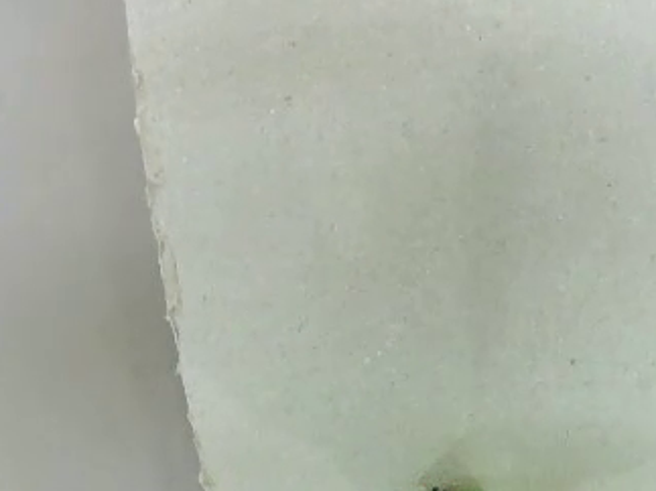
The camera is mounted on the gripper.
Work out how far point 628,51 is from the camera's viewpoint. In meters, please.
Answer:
0.114
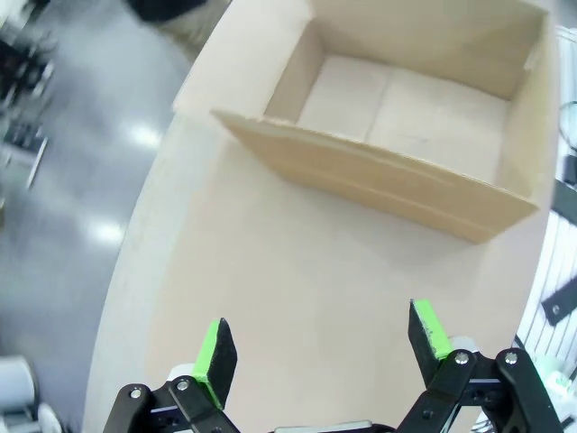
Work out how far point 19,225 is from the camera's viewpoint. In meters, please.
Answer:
2.372
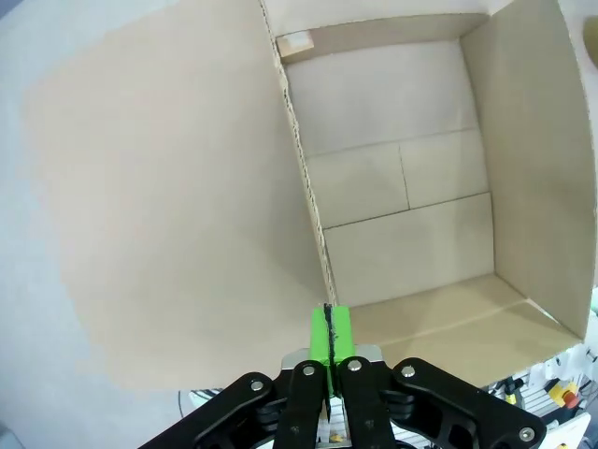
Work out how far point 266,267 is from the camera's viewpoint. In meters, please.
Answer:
0.470
